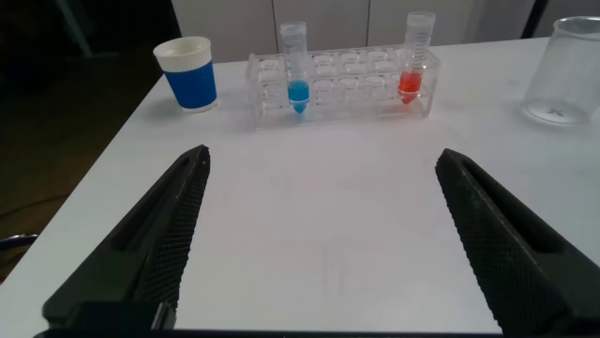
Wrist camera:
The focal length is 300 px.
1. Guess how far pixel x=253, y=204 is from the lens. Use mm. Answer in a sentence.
The range from the camera to pixel x=253, y=204 is 311 mm.
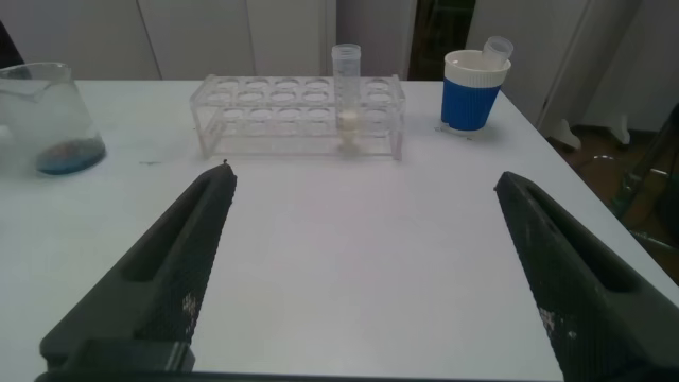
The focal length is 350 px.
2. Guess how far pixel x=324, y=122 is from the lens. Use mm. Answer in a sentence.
The range from the camera to pixel x=324, y=122 is 399 mm.
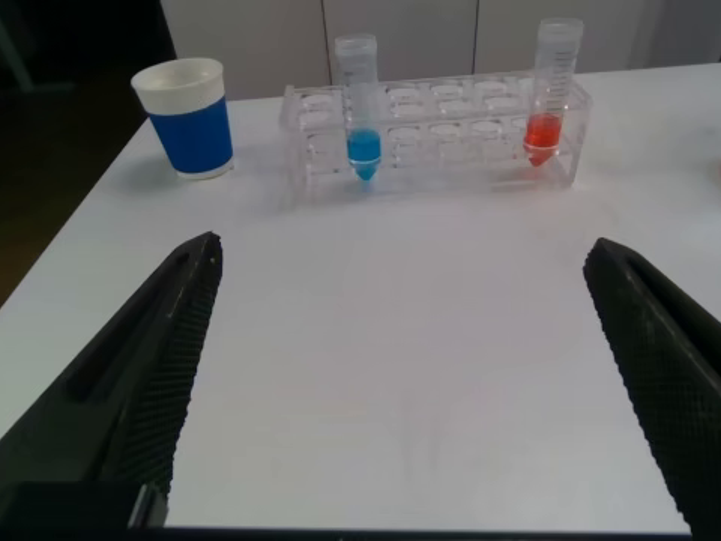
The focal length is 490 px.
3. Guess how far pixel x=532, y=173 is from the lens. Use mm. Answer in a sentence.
The range from the camera to pixel x=532, y=173 is 413 mm.
